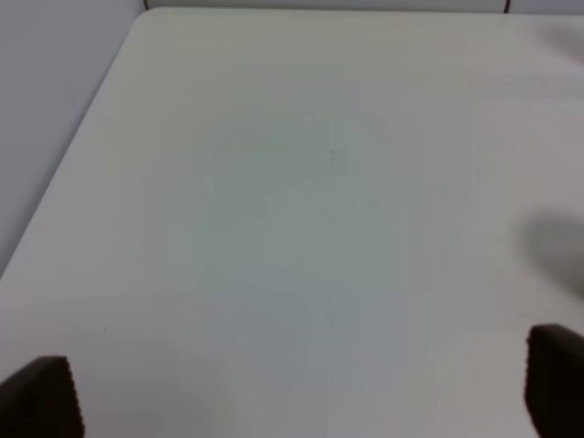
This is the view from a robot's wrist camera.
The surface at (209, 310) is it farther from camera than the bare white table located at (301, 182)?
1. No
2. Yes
1
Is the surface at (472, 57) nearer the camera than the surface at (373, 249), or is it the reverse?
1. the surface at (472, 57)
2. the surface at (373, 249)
2
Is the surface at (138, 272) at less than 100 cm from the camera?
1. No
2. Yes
2
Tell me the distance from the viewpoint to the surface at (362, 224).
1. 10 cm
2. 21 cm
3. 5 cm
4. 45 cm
4
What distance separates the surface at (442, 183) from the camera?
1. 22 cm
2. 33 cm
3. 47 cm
3
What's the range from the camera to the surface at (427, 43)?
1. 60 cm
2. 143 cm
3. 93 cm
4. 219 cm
1
